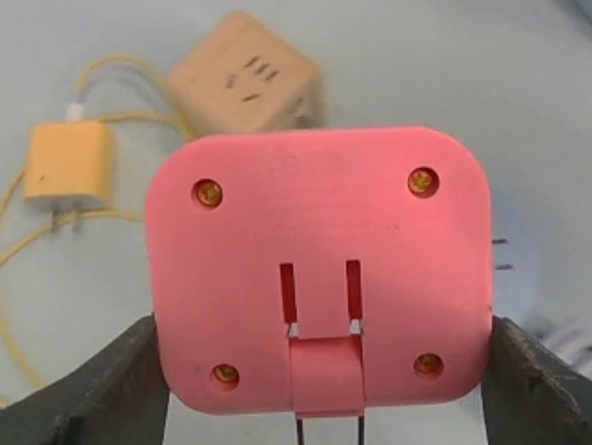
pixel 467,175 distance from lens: 12.9 cm
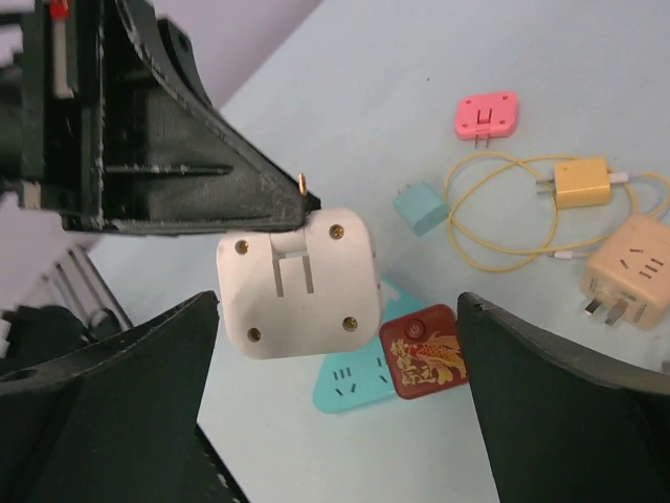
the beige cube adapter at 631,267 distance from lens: 28.5 cm
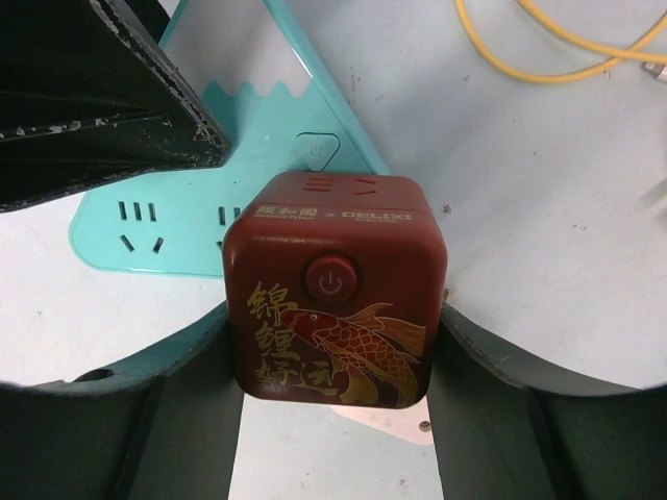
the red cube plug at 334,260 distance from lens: 9.8 cm
